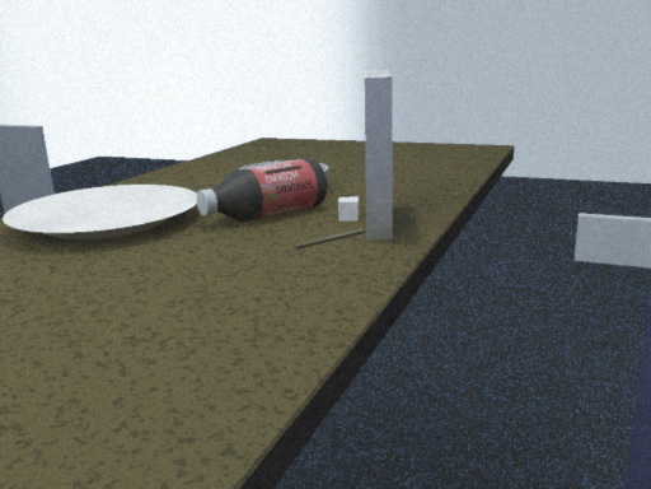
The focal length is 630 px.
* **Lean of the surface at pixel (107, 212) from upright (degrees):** 89
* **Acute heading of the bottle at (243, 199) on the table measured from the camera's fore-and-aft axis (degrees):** 54
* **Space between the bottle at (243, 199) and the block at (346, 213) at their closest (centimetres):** 3.2
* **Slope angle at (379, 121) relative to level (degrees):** 90
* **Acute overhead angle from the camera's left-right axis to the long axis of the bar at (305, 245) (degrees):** 34
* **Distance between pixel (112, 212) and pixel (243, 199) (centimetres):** 20.4
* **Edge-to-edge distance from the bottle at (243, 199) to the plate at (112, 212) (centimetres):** 1.0
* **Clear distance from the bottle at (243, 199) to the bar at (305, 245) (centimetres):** 10.3
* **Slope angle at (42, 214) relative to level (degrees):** 22
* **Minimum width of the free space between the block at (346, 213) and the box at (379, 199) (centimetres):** 1.0
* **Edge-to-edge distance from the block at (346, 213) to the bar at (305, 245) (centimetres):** 4.6
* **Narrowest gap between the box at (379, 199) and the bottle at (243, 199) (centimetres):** 5.1
